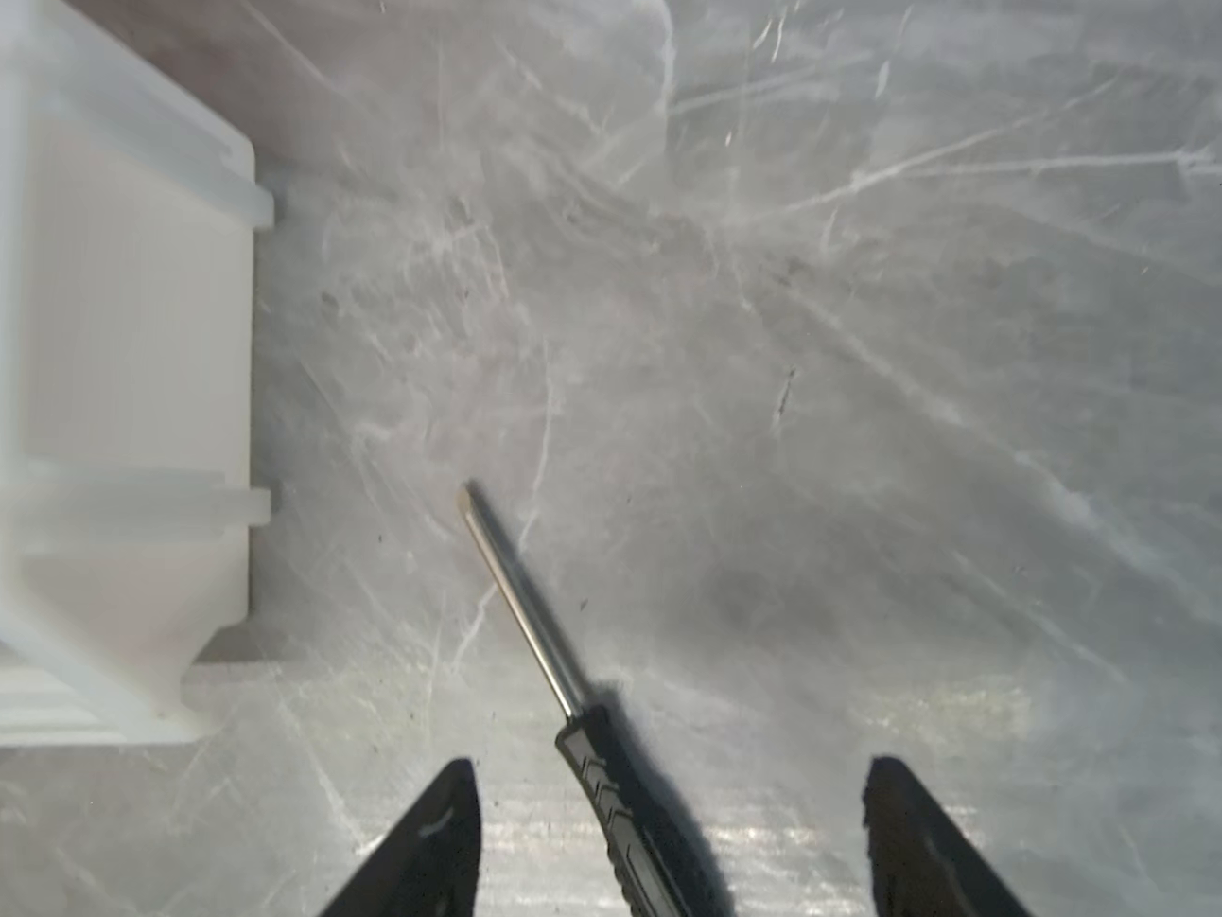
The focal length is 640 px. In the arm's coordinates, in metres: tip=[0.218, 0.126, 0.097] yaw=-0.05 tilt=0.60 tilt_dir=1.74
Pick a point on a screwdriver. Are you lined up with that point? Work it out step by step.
Screwdriver: at (641, 851)
Spot straight below the gripper: (716, 661)
Offset right in the picture: about -0.019 m
Offset up in the picture: about -0.043 m
Picture right, in the arm's axes = (cos(yaw), sin(yaw)) = (cos(-0.05), sin(-0.05)) = (0.999, -0.050)
Picture up, in the arm's axes = (-sin(yaw), cos(yaw)) = (0.050, 0.999)
Move = offset right * picture right + offset up * picture up = -0.019 * (0.999, -0.050) + (-0.043) * (0.050, 0.999) = (-0.021, -0.042) m
Goal = tip + move = (0.218, 0.126) + (-0.021, -0.042) = (0.197, 0.084) m
Length of the move = sqrt((-0.021)^2 + (-0.042)^2) = 0.047 m
Lined up (within 0.02 m)? 0.047 >= 0.02, so no
